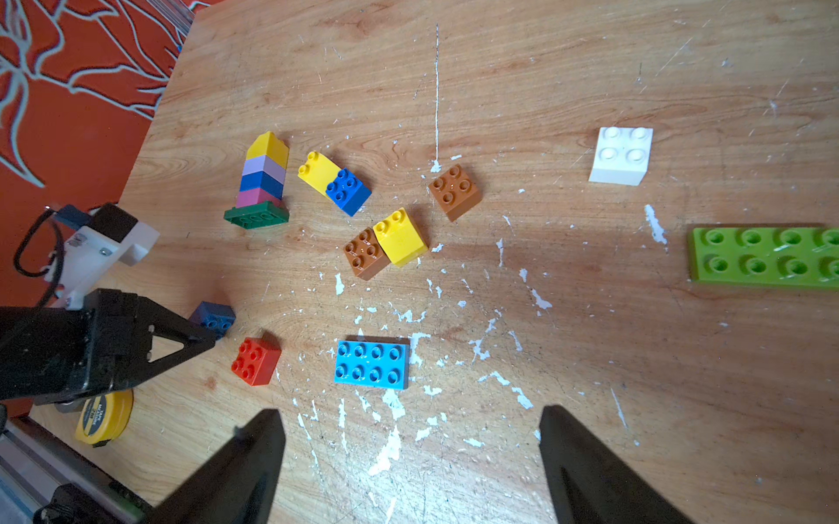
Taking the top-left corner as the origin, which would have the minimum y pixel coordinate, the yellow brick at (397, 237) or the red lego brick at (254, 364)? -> the yellow brick
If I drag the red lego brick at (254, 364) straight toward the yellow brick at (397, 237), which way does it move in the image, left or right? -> right
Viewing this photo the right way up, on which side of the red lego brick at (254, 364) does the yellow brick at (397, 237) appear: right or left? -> right
